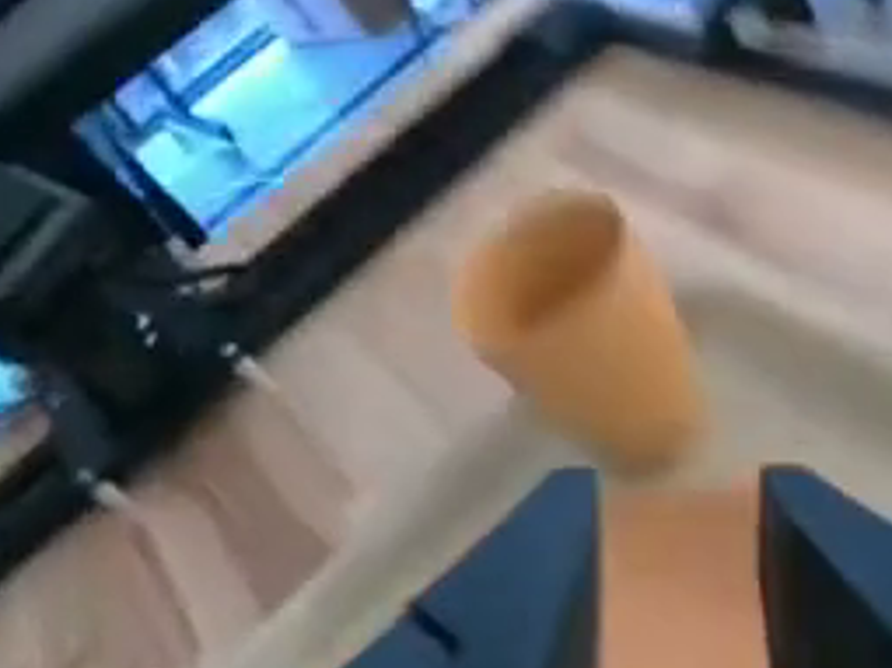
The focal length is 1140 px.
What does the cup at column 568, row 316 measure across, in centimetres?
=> ~7 centimetres
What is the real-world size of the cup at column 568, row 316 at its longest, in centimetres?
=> ~12 centimetres
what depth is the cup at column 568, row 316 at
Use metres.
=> ~0.40 metres
